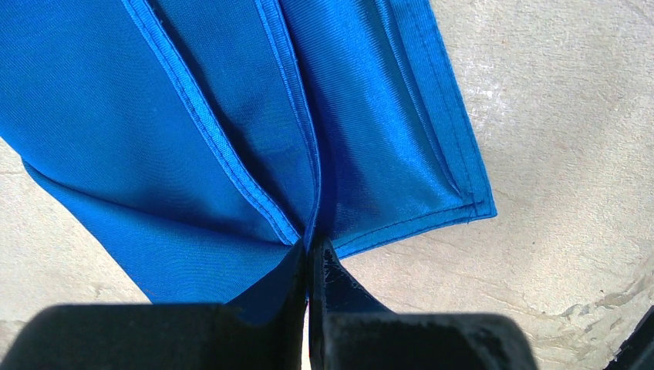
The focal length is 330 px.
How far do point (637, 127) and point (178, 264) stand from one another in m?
0.194

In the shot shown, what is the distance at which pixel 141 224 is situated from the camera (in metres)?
0.146

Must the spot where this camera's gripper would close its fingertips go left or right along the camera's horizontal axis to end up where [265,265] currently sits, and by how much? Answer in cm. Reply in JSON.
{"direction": "left", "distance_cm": 2.2}

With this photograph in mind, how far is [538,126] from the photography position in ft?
0.403

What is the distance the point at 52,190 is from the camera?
0.145 metres

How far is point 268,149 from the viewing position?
13.1cm

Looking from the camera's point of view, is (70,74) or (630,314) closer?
(70,74)

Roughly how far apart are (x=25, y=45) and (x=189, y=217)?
3.29 inches

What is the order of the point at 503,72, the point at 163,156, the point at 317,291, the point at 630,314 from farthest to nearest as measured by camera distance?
the point at 630,314
the point at 163,156
the point at 503,72
the point at 317,291

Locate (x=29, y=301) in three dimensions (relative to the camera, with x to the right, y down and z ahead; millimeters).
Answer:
(-176, 66, 191)

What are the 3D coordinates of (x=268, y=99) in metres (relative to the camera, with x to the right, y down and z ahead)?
(-0.023, -0.033, 0.122)

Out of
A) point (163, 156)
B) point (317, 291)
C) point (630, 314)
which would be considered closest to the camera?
point (317, 291)

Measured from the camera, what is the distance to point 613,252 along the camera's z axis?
5.90 inches

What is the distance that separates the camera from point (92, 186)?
0.144 meters

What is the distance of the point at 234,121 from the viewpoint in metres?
0.127

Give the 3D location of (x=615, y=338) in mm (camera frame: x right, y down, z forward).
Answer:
(155, 82, 179)

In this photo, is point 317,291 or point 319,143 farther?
point 319,143

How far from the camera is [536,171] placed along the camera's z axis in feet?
0.433

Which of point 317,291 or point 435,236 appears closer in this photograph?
point 317,291

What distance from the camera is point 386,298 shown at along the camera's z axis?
17.3 cm

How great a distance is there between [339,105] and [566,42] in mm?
78

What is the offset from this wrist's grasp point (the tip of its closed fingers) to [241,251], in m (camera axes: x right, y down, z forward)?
(-0.033, 0.003, 0.000)

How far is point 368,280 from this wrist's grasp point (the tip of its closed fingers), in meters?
0.039

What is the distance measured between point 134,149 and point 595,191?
190mm

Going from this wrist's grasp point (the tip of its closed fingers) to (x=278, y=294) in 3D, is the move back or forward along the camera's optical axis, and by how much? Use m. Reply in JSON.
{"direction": "back", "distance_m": 0.062}

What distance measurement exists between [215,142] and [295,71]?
0.043m

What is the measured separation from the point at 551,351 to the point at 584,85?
0.152 metres
